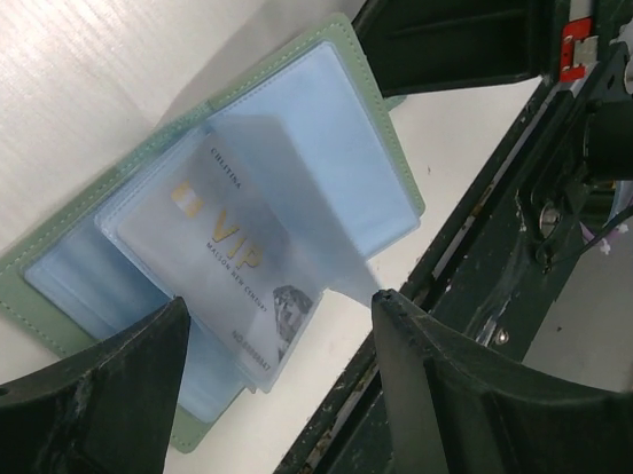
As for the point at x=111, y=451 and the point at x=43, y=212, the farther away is the point at x=43, y=212.
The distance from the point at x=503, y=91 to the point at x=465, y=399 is 28.7 cm.
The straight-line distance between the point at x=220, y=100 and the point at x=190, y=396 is 11.5 cm.
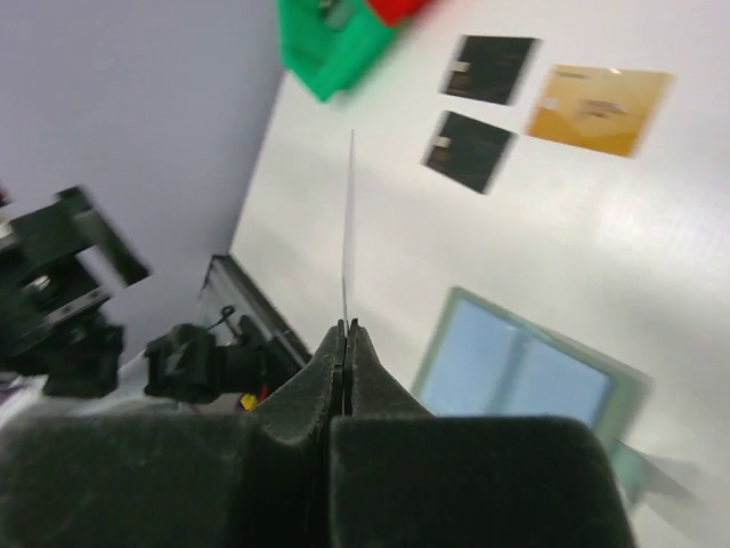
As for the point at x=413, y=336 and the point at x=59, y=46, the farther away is the point at x=59, y=46.
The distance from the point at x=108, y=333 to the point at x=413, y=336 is 28.7 cm.
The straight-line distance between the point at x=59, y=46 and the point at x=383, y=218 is 49.8 cm.
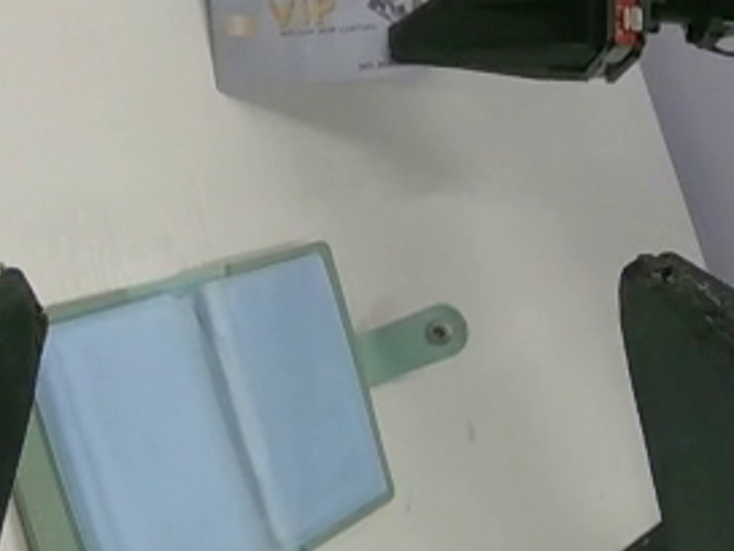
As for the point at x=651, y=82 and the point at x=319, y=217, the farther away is the point at x=651, y=82.
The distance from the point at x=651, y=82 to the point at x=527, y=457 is 43.3 cm.
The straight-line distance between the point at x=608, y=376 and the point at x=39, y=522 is 39.4 cm.
